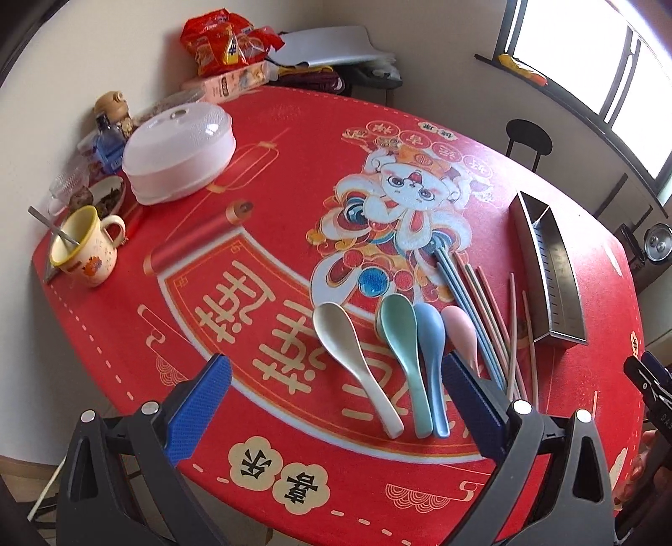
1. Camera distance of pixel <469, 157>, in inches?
18.3in or so.
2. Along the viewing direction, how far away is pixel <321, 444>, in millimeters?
202mm, roughly.
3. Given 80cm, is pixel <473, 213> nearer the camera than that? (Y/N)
Y
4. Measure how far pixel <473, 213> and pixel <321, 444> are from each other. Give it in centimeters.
The distance is about 39.0cm.
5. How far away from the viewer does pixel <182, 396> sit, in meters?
About 0.076m from the camera.
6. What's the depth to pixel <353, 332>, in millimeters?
Estimated at 247mm.
